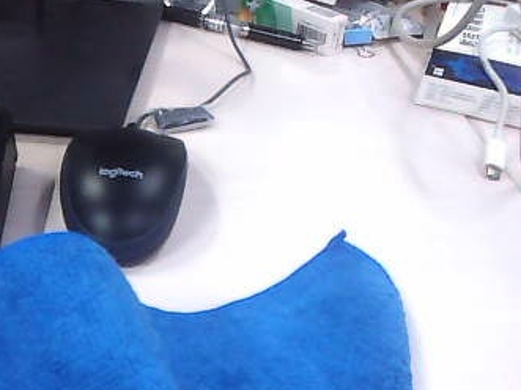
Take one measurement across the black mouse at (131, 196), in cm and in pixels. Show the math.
Actual size ≈ 5.7 cm
Opposite edges: (60, 179), (179, 208)
Size in pixels = √((179 − 60)² + (208 − 179)²) = 122 px
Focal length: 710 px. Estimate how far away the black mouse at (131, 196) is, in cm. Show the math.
Distance = focal length × actual size ÷ size in pixels = 710 × 5.7 ÷ 122 = 33.2 cm
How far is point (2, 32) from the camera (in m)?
0.507
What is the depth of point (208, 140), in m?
0.432
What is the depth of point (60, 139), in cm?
41.8
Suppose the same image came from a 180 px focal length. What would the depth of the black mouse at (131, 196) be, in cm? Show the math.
Distance = focal length × actual size ÷ size in pixels = 180 × 5.7 ÷ 122 = 8.4 cm
